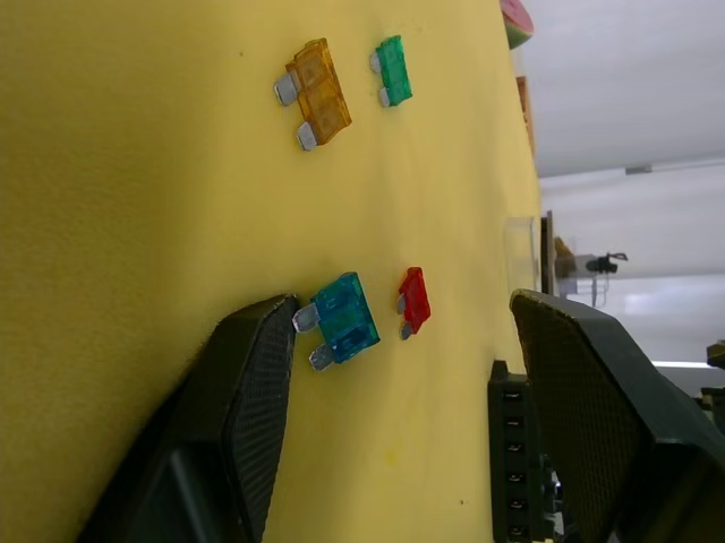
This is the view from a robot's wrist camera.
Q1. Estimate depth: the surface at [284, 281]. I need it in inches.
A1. About 3.7in.

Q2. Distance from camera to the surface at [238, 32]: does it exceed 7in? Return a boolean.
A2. false

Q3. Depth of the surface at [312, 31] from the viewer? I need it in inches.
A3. The camera is 4.2in from the surface at [312, 31].

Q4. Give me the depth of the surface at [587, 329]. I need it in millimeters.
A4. Somewhere near 68mm.

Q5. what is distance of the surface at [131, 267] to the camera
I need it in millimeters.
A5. It's 64mm away.

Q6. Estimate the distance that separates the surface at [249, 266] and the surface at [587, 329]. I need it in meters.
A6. 0.060m

